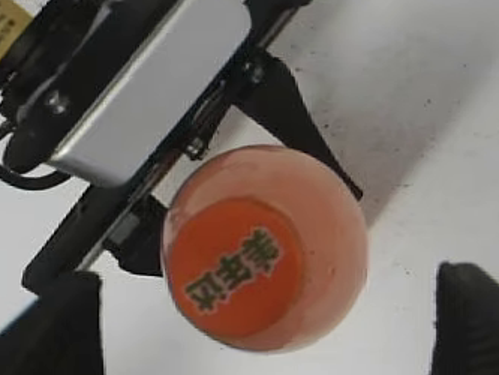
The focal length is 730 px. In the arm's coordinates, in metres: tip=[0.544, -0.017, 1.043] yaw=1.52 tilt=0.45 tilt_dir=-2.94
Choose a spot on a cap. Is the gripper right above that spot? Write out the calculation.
Cap: at (240, 261)
Going straight down, the gripper lands at: (285, 293)
Gap right in the picture ≈ -0.009 m
Gap up in the picture ≈ 0.007 m
Picture right, in the arm's axes = (cos(yaw), sin(yaw)) = (cos(1.52), sin(1.52)) = (0.051, 0.999)
Picture up, in the arm's axes = (-sin(yaw), cos(yaw)) = (-0.999, 0.051)
Move = gap right × picture right + gap up × picture up = -0.009 × (0.051, 0.999) + 0.007 × (-0.999, 0.051) = (-0.007, -0.009) m
Goal = tip + move = (0.544, -0.017) + (-0.007, -0.009) = (0.537, -0.026) m
Distance to move = √((-0.007)² + (-0.009)²) = 0.011 m
Lined up (within 0.02 m)? 0.011 < 0.02, so yes
